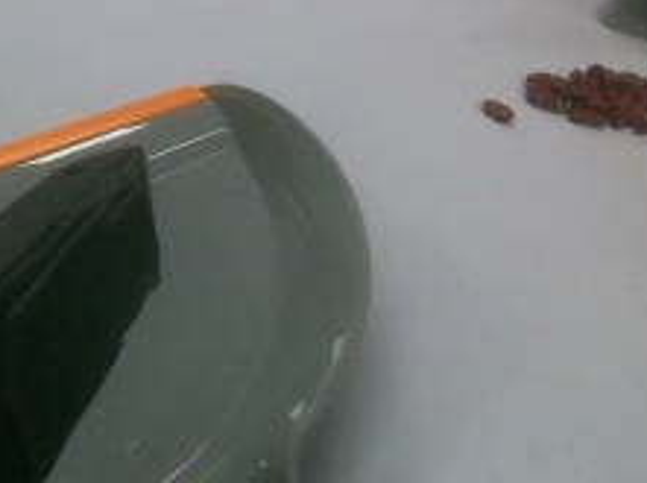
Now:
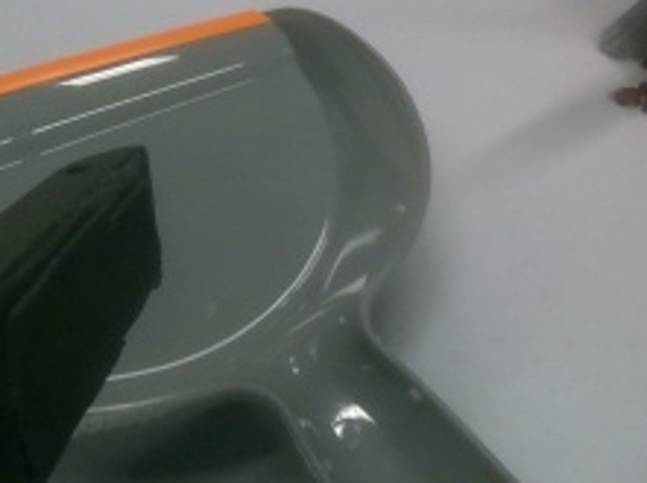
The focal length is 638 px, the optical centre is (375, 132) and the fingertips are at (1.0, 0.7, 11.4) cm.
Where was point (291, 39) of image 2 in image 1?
[228, 116]
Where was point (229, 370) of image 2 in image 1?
out of view
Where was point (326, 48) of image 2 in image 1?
[261, 126]
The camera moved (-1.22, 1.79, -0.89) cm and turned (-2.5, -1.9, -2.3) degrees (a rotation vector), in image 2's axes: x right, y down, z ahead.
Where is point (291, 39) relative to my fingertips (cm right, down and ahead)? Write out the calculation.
In image 1: (228, 116)
Lens distortion: small
Corrected for the turn = (228, 116) rotated by (2.5, 1.9, 2.3) degrees = (251, 83)
Parallax in y = 83 − 39 = 44 px
Pixels from centre = 83 − 132 = -49 px
Depth = (focal length × move down − pixels from centre × move ahead) ÷ parallax = (638 × 1.79 − (-49) × (-0.89)) ÷ 44 = (1142.02 − 43.61) ÷ 44 = 1098.41 ÷ 44 = 25.0 cm
Right of the camera = (x − centre x) × depth ÷ focal length = (291 − 375) × 25.0 ÷ 638 = -3.3 cm
Down from the camera = (y − centre y) × depth ÷ focal length = (39 − 132) × 25.0 ÷ 638 = -3.6 cm
Offset = (right, down, depth) − fingertips = (-3.3, -3.6, 25.0) − (1.0, 0.7, 11.4) = (-4.3, -4.3, 13.6) cm
Between the fingers? no
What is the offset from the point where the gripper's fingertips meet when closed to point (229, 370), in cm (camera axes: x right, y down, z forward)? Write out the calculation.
In image 1: out of view, so can't triangulate
Estimated depth ≈ 15.9 cm
Right of the camera = (x − centre x) × depth ÷ focal length = (229 − 375) × 15.9 ÷ 638 = -3.6 cm
Down from the camera = (y − centre y) × depth ÷ focal length = (370 − 132) × 15.9 ÷ 638 = 5.9 cm
Offset = (right, down, depth) − fingertips = (-3.6, 5.9, 15.9) − (1.0, 0.7, 11.4) = (-4.6, 5.2, 4.5) cm
Between the fingers? no
